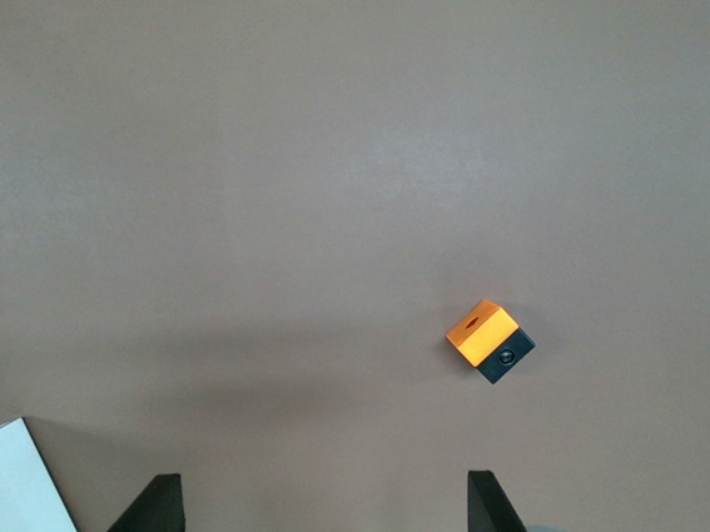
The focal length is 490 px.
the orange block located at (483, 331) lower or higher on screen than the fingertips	higher
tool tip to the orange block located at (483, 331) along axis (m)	0.411
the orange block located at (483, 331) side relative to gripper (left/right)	right
